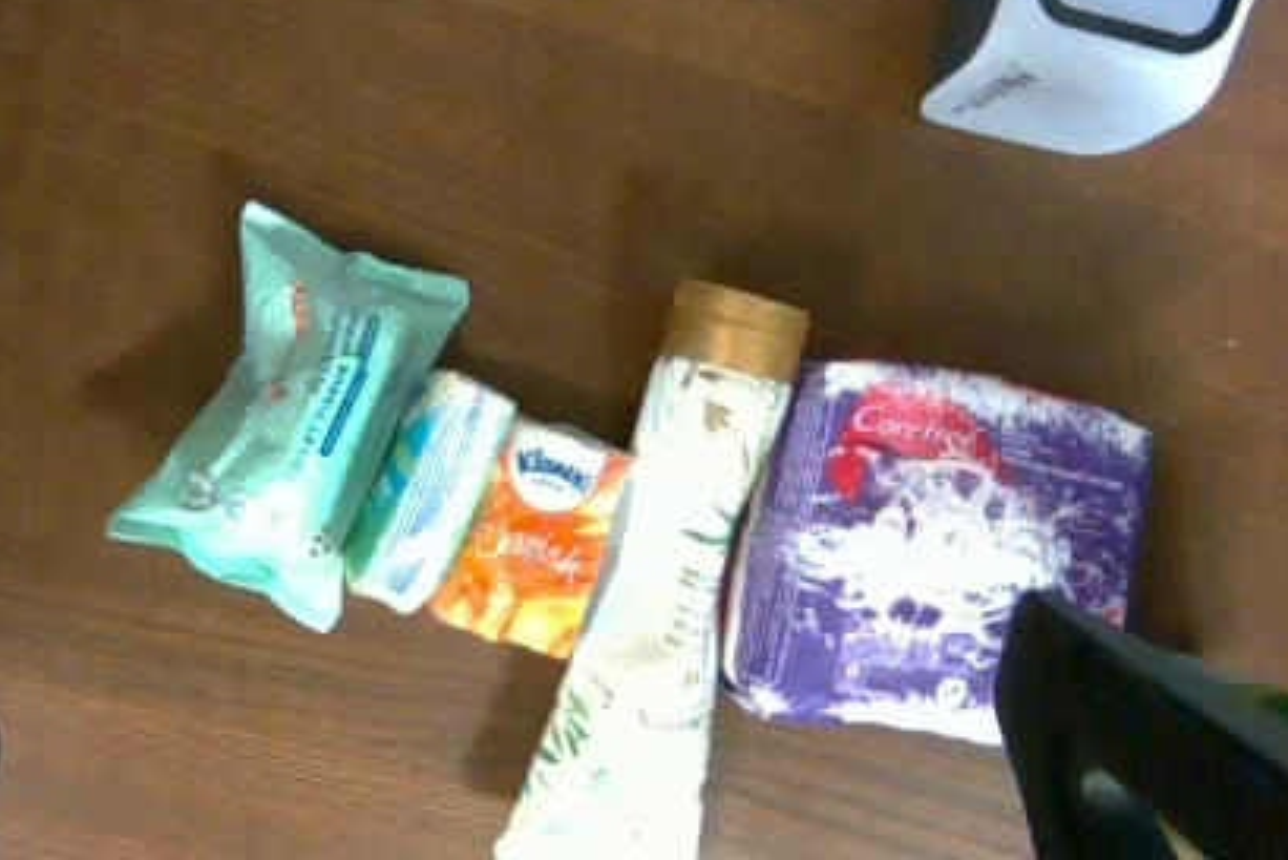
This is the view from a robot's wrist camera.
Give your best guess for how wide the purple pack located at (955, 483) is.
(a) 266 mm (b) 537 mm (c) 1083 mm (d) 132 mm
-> d
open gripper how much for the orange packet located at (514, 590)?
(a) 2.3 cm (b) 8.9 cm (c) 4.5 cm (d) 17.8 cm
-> c
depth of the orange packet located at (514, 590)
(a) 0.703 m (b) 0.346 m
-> b
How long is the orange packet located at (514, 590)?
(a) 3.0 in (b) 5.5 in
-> a
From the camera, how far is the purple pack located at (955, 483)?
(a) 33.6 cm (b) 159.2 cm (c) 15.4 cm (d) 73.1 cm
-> a
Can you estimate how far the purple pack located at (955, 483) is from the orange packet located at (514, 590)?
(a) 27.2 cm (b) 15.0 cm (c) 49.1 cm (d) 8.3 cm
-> b
